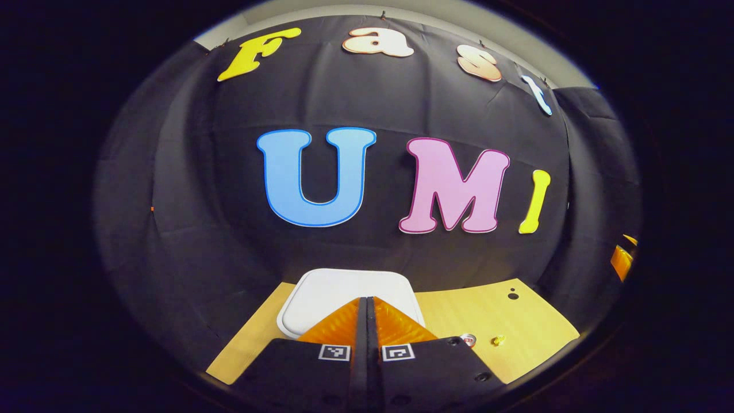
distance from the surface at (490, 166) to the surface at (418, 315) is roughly 51.3cm
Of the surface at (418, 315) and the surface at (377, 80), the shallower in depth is the surface at (418, 315).
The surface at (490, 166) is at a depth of 46.8cm.
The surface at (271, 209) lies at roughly 50.3cm from the camera.
